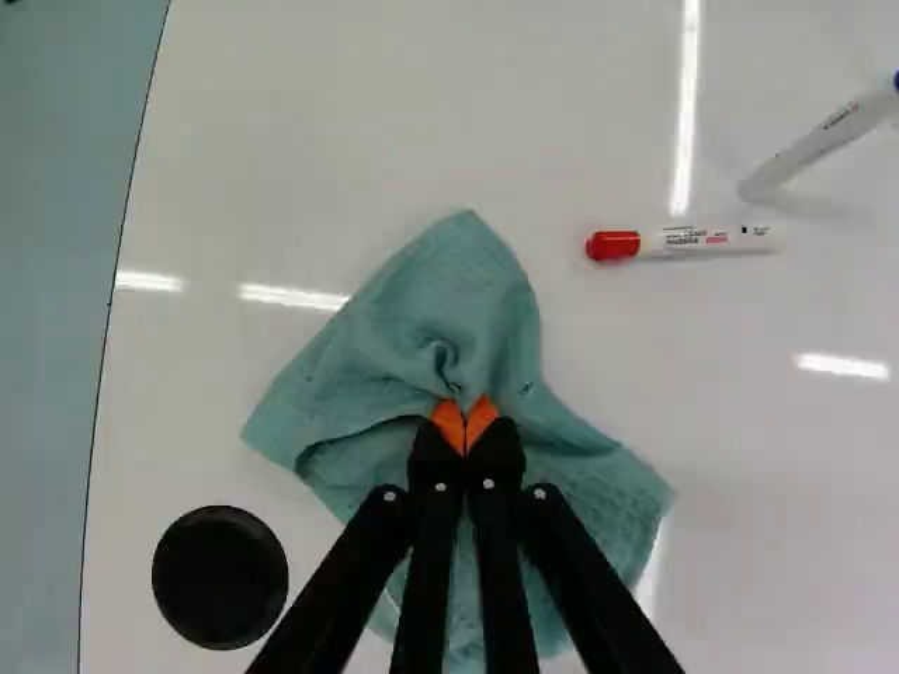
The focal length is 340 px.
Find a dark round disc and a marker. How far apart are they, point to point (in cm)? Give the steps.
Dark round disc: at (219, 562), depth ≈ 21.0 cm
Marker: at (672, 242), depth ≈ 20.3 cm
Gap in the image plane ≈ 34.5 cm
Depth gap = 21.0 − 20.3 = 0.7 cm
Straight-line distance = √(gap in the image plane² + depth gap²) = √(34.5² + 0.7²) = 34.5 cm
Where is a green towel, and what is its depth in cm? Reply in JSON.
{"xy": [323, 420], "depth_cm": 18.8}
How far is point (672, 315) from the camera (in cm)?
21.6
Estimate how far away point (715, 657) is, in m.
0.202
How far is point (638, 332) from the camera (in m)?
0.215
